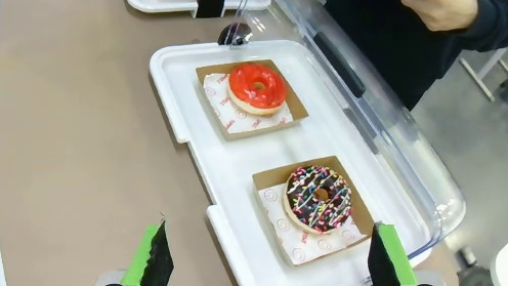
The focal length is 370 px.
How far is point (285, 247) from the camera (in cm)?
44.2
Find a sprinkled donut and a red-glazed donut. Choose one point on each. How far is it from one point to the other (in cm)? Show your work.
Sprinkled donut: pixel (319, 194), depth ~ 47.5 cm
Red-glazed donut: pixel (257, 90), depth ~ 56.6 cm
Gap across the image ~ 16.5 cm
Depth gap = 56.6 - 47.5 = 9.1 cm
Total distance = sqrt(gap across the image**2 + depth gap**2) = sqrt(16.5**2 + 9.1**2) = 18.8 cm
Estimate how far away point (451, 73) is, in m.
2.819
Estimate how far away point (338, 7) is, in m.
0.831
